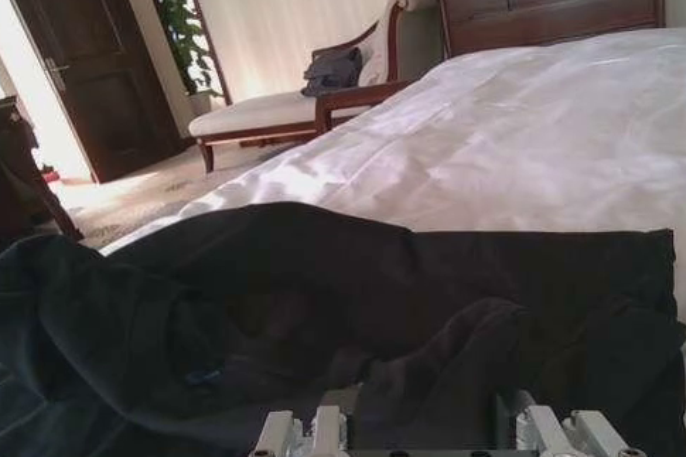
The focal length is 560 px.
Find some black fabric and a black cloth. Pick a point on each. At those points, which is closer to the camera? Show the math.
Black fabric: pixel (335, 70), depth ≈ 347.6 cm
Black cloth: pixel (146, 357), depth ≈ 35.6 cm
Comparison: 35.6 < 347.6
Answer: black cloth
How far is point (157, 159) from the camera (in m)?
4.94
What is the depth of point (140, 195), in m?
3.81
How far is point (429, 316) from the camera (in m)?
0.39
